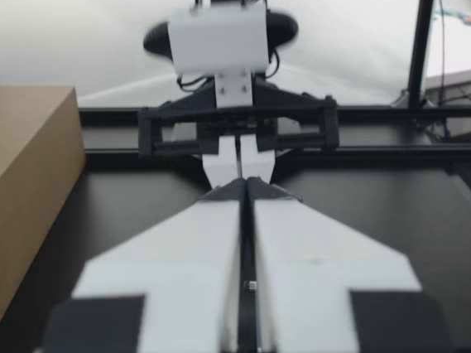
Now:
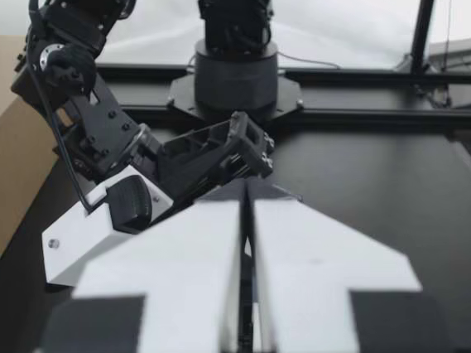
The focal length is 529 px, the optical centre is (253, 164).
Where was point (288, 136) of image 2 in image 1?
[290, 174]
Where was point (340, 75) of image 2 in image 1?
[339, 112]
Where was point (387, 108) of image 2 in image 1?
[387, 144]
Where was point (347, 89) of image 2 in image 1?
[346, 126]
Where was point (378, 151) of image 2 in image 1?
[379, 187]
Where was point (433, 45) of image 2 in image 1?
[429, 79]
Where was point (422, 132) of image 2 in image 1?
[422, 167]
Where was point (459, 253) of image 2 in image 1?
[463, 289]
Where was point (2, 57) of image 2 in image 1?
[10, 107]
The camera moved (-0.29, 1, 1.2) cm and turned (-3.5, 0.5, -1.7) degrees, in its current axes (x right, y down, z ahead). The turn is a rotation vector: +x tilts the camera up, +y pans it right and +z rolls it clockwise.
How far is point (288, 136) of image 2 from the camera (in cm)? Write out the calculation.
Same point in image 1: (290, 174)
Lens distortion: small
Without the rotation = (290, 174) rotated by (3.5, -0.5, 1.7) degrees = (286, 143)
Disparity in y = 143 - 136 = 7 px, too small to triangulate
Depth ≈ 73.8 cm
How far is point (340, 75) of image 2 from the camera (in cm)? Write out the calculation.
Same point in image 1: (339, 112)
Lens distortion: small
Without the rotation = (339, 112) rotated by (3.5, -0.5, 1.7) degrees = (337, 82)
Disparity in y = 82 - 75 = 7 px, too small to triangulate
Depth ≈ 90.4 cm
